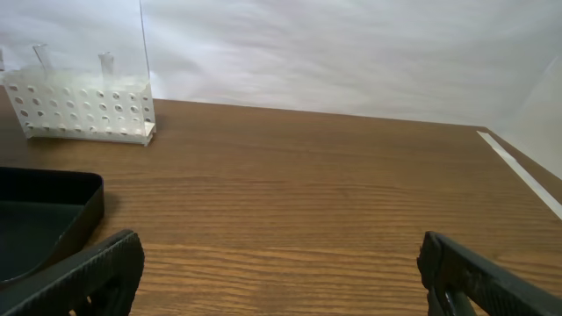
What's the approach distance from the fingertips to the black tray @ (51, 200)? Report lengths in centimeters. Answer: 15.8 cm
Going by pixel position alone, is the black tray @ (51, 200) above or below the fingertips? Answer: Above
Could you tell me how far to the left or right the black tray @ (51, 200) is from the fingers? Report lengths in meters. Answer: Left by 0.271 m
